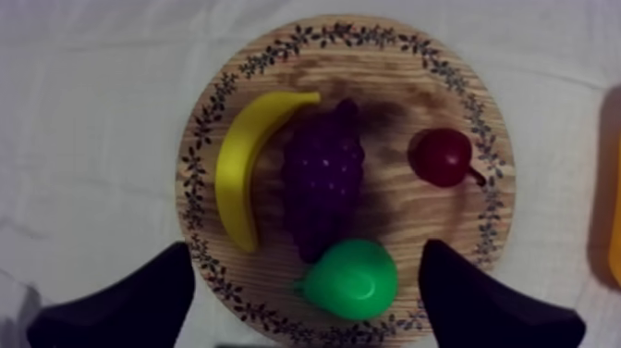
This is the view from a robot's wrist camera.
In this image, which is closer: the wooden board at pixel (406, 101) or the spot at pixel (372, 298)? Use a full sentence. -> Comparing the wooden board at pixel (406, 101) and the spot at pixel (372, 298), the smaller distance from the camera belongs to the spot at pixel (372, 298).
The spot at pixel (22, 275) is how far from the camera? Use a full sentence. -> The distance between the lens and the spot at pixel (22, 275) is 0.354 m.
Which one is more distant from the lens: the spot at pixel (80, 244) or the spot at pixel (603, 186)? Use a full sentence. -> Of the spot at pixel (80, 244) and the spot at pixel (603, 186), the one sitting further away is the spot at pixel (80, 244).
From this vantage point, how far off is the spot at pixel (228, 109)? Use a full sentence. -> The range from the camera to the spot at pixel (228, 109) is 0.318 m.
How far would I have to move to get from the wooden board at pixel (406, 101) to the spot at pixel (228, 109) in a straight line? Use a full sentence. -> The vector from the wooden board at pixel (406, 101) to the spot at pixel (228, 109) has a length of 0.160 m.
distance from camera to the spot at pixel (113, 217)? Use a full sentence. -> Relative to the camera, the spot at pixel (113, 217) sits at a depth of 0.338 m.
